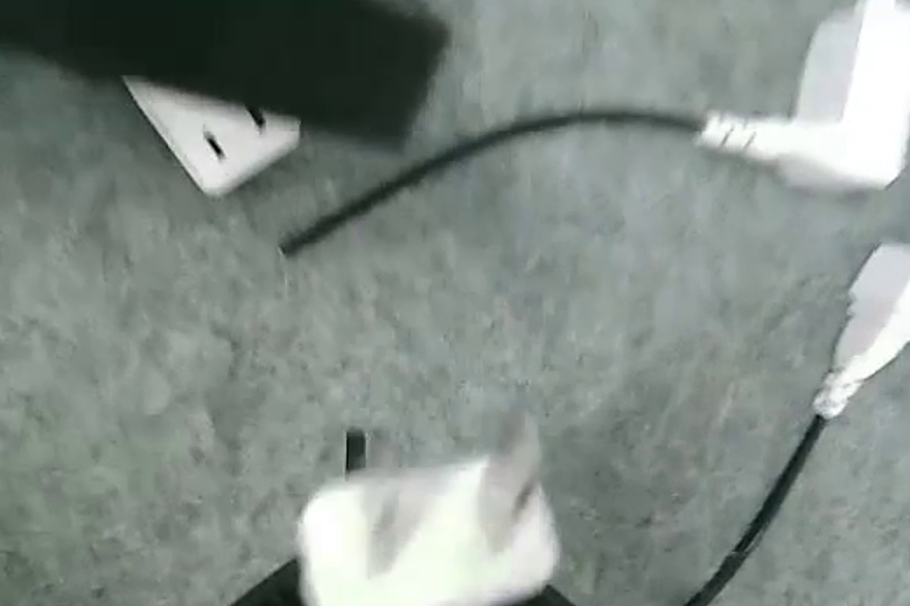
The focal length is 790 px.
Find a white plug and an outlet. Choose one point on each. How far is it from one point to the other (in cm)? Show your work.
White plug: pixel (846, 140), depth ≈ 23.0 cm
Outlet: pixel (223, 144), depth ≈ 19.2 cm
Gap across the image ≈ 17.0 cm
Depth gap = 23.0 − 19.2 = 3.8 cm
Straight-line distance = √(gap across the image² + depth gap²) = √(17.0² + 3.8²) = 17.4 cm
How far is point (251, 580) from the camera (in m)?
0.24
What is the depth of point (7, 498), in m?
0.22
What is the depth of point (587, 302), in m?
0.25
